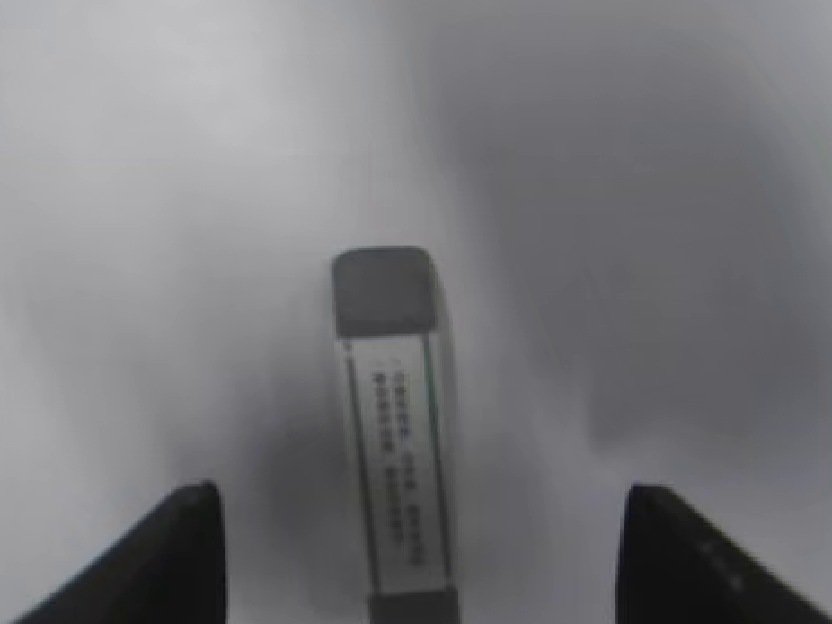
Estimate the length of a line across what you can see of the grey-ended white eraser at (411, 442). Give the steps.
Physical size ~ 1.6 cm
Edges: (349, 448), (447, 440)
Apparent size = sqrt((447 - 349)**2 + (448 - 440)**2) = 98 px
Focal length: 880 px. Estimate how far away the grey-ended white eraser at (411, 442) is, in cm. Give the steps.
Distance = focal length * physical size / apparent size = 880 * 1.6 / 98 = 14.4 cm
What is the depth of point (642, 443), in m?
0.151
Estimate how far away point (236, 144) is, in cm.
13.3
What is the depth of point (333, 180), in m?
0.135
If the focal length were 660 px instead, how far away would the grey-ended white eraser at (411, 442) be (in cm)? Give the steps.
Distance = focal length * physical size / apparent size = 660 * 1.6 / 98 = 10.8 cm
